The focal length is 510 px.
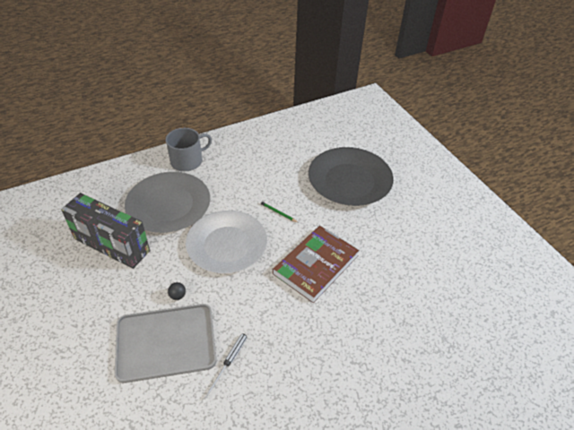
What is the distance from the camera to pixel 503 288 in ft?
3.78

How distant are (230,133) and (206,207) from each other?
0.31 meters

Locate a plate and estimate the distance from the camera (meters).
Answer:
[168,202], 1.297 meters

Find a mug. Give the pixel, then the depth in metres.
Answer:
(187, 155), 1.339 metres

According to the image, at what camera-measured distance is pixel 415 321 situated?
42.86 inches

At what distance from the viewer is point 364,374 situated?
1006 mm

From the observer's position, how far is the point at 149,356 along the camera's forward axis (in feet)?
3.33

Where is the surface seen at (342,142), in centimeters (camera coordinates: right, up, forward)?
(15.9, 20.8, 147.6)

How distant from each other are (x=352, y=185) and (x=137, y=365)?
69.0 cm

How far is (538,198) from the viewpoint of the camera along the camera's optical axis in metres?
2.67

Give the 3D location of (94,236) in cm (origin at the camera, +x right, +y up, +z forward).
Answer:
(-42.9, -4.7, 114.1)

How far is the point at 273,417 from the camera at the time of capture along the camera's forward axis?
3.102 ft

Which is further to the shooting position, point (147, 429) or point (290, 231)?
point (290, 231)

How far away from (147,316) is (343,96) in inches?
37.01

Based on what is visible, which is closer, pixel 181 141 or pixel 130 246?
pixel 130 246

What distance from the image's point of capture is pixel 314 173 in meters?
1.36

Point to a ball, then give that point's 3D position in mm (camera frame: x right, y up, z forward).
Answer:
(177, 291), at (-232, -162, 1081)

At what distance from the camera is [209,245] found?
1207mm

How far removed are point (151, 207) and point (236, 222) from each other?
22.3cm

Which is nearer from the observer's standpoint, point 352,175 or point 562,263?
point 562,263
